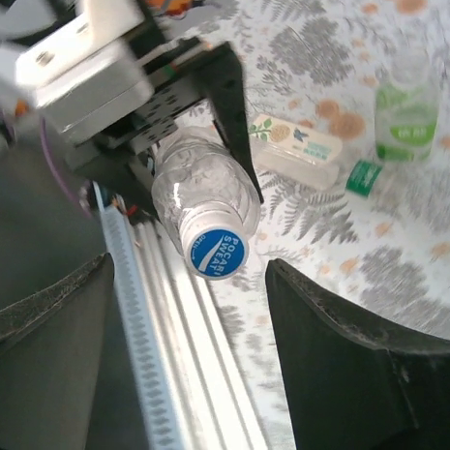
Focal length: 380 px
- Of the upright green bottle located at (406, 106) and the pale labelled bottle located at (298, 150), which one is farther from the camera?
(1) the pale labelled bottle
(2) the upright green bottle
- 1
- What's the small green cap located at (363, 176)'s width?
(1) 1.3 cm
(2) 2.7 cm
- 2
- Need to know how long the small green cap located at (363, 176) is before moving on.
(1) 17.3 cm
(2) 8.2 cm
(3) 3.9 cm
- 3
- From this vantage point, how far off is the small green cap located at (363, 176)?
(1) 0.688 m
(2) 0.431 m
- 2
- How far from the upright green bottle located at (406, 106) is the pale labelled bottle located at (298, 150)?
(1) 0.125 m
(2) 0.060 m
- 1
